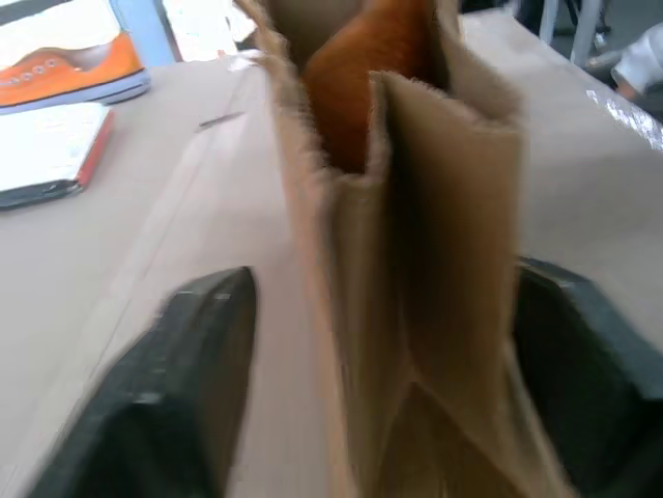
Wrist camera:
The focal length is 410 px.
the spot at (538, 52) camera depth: 48.4 centimetres
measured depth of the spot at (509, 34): 54.8 centimetres
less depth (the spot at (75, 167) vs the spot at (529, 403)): the spot at (529, 403)
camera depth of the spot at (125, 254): 29.3 centimetres
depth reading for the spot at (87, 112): 45.0 centimetres
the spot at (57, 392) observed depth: 21.1 centimetres
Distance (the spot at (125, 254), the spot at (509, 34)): 54.6 centimetres
